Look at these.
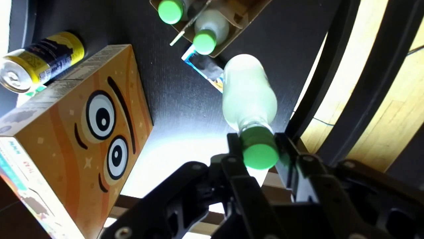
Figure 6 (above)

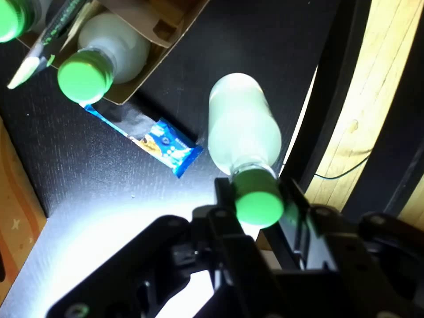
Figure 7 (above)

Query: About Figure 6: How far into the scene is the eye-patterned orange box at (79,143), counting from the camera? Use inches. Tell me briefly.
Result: Depth: 12.0 in.
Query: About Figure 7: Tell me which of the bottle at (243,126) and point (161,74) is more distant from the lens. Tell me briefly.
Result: Probably point (161,74).
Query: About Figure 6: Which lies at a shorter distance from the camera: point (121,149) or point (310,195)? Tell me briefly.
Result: Point (310,195) is closest.
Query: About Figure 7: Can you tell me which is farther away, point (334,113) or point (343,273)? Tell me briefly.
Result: It's point (334,113).
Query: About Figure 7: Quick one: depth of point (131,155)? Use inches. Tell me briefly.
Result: Close to 15.2 in.
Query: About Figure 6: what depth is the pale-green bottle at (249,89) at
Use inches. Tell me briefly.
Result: Around 7.6 in.
